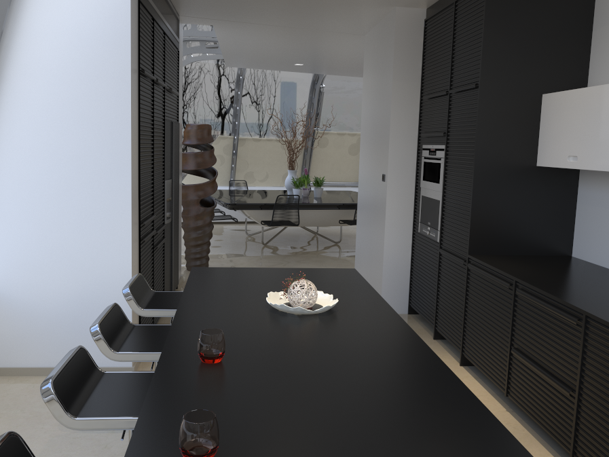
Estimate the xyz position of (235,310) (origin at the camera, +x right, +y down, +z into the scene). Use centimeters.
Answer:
(-31, 37, 274)

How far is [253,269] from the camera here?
3.66 m

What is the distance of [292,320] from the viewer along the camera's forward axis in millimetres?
2610

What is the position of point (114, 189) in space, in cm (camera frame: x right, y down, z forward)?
(-126, -26, 399)

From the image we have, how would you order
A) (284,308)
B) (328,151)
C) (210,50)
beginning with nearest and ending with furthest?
(284,308), (210,50), (328,151)

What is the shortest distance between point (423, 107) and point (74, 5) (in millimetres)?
3100

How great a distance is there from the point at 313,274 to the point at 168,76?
9.64 ft

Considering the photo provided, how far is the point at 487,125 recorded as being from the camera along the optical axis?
4296 mm

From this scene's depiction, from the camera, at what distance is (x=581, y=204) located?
4.40 meters

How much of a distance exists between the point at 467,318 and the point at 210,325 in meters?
2.50

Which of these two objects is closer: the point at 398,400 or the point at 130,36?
the point at 398,400

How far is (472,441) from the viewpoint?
62.1 inches

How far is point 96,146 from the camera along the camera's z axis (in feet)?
12.9

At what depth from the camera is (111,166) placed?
156 inches

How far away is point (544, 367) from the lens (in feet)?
10.9

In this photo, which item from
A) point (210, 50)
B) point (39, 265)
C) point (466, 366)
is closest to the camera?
point (39, 265)

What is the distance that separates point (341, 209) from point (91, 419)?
7507 mm

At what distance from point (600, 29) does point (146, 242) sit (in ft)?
12.0

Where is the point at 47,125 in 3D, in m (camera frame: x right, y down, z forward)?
(-1.66, -0.67, 3.90)

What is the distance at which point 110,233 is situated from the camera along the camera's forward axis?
4031 millimetres

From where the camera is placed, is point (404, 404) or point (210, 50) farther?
point (210, 50)

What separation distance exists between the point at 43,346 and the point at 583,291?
11.3 ft

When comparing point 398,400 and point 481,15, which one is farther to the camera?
point 481,15
